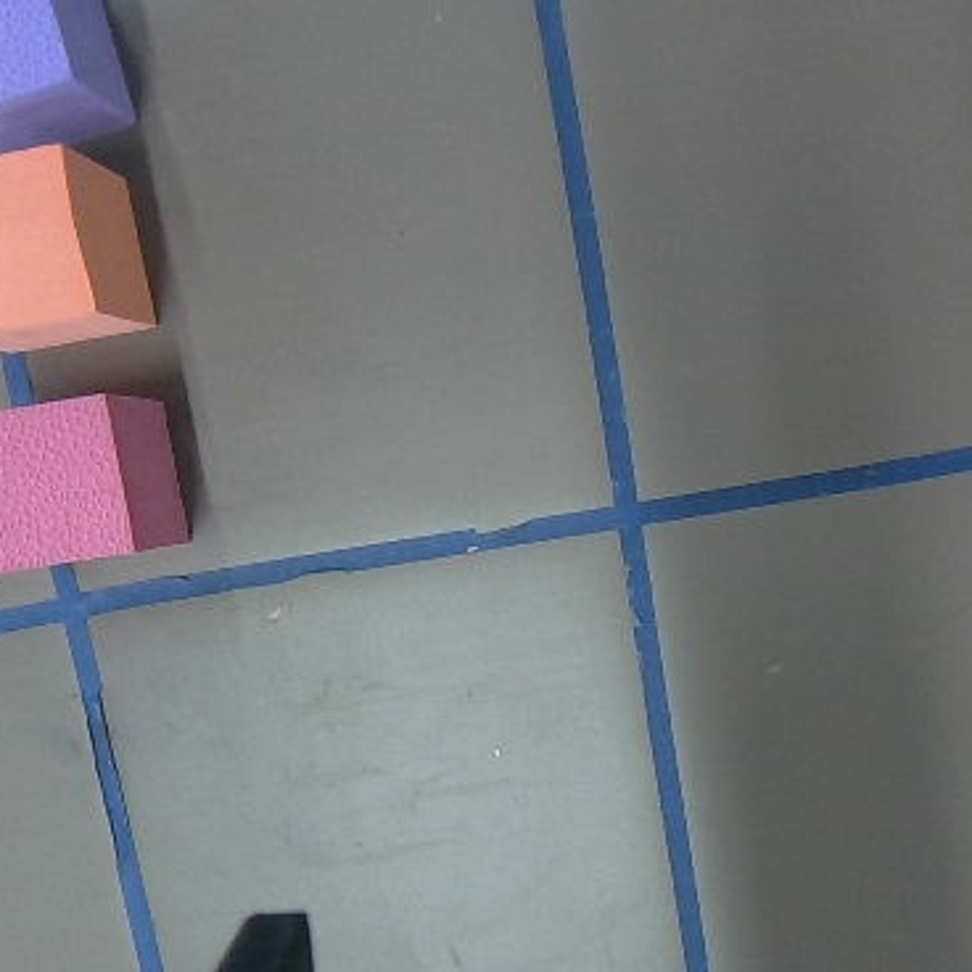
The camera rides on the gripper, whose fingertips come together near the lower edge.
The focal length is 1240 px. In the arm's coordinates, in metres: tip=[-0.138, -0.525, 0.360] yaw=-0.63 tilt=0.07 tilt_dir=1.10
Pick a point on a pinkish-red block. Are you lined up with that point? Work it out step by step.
Pinkish-red block: at (72, 482)
Where the gripper would land: (652, 601)
Error right in the picture ≈ -0.216 m
Error up in the picture ≈ 0.054 m
Picture right, in the arm's axes = (cos(yaw), sin(yaw)) = (cos(-0.63), sin(-0.63)) = (0.808, -0.589)
Picture up, in the arm's axes = (-sin(yaw), cos(yaw)) = (0.589, 0.808)
Move = error right * picture right + error up * picture up = -0.216 * (0.808, -0.589) + 0.054 * (0.589, 0.808) = (-0.143, 0.171) m
New position = tip + move = (-0.138, -0.525) + (-0.143, 0.171) = (-0.281, -0.354) m
Distance to move = sqrt((-0.143)^2 + 0.171^2) = 0.223 m
Lined up (within 0.02 m)? 0.223 >= 0.02, so no
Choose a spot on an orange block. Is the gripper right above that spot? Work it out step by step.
Orange block: at (25, 236)
Where the gripper would land: (652, 601)
Error right in the picture ≈ -0.227 m
Error up in the picture ≈ 0.141 m
Picture right, in the arm's axes = (cos(yaw), sin(yaw)) = (cos(-0.63), sin(-0.63)) = (0.808, -0.589)
Picture up, in the arm's axes = (-sin(yaw), cos(yaw)) = (0.589, 0.808)
Move = error right * picture right + error up * picture up = -0.227 * (0.808, -0.589) + 0.141 * (0.589, 0.808) = (-0.100, 0.248) m
New position = tip + move = (-0.138, -0.525) + (-0.100, 0.248) = (-0.238, -0.277) m
Distance to move = sqrt((-0.100)^2 + 0.248^2) = 0.267 m
Lined up (within 0.02 m)? 0.267 >= 0.02, so no
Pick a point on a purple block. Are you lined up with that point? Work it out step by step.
Purple block: at (1, 72)
Where the gripper would land: (652, 601)
Error right in the picture ≈ -0.230 m
Error up in the picture ≈ 0.198 m
Picture right, in the arm's axes = (cos(yaw), sin(yaw)) = (cos(-0.63), sin(-0.63)) = (0.808, -0.589)
Picture up, in the arm's axes = (-sin(yaw), cos(yaw)) = (0.589, 0.808)
Move = error right * picture right + error up * picture up = -0.230 * (0.808, -0.589) + 0.198 * (0.589, 0.808) = (-0.069, 0.295) m
New position = tip + move = (-0.138, -0.525) + (-0.069, 0.295) = (-0.207, -0.230) m
Distance to move = sqrt((-0.069)^2 + 0.295^2) = 0.303 m
Lined up (within 0.02 m)? 0.303 >= 0.02, so no
